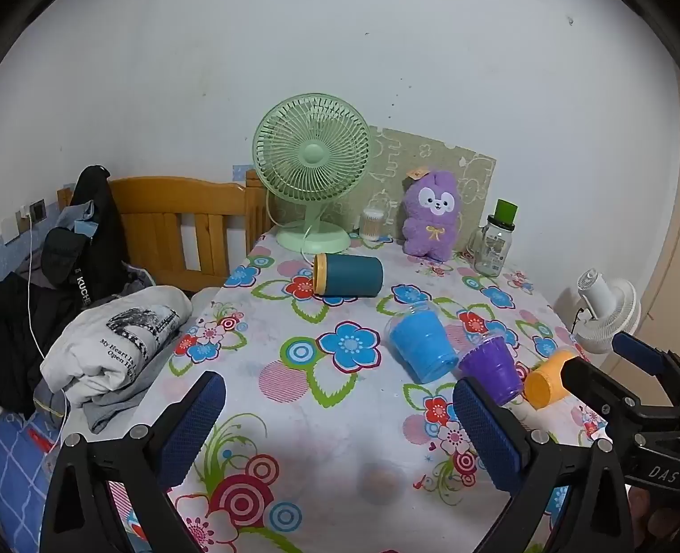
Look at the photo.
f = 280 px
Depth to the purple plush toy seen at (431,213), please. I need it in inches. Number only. 23.7
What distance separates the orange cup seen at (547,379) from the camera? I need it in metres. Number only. 0.252
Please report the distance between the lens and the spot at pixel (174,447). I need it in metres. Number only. 0.060
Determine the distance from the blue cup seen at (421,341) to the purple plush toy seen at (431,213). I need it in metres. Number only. 0.392
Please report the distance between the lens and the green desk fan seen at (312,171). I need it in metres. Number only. 0.461
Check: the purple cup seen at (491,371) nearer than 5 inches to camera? Nope
